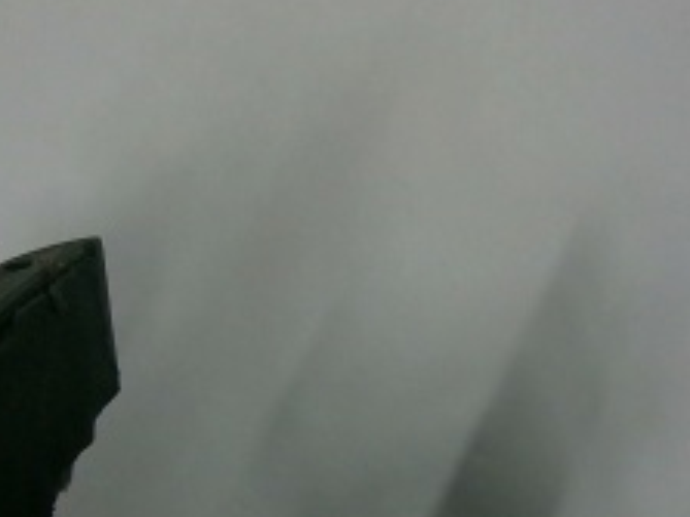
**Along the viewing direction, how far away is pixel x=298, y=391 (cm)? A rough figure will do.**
Pixel x=298, y=391 sits about 14 centimeters away.

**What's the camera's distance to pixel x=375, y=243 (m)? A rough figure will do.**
Depth: 0.15 meters.

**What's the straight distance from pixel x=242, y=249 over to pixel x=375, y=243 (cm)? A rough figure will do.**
Approximately 3 centimeters.

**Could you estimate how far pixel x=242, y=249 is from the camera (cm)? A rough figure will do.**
Roughly 15 centimeters from the viewpoint.

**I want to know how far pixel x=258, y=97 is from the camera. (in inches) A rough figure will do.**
I'd estimate 6 inches.

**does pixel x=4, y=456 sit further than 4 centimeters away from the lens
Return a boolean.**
true

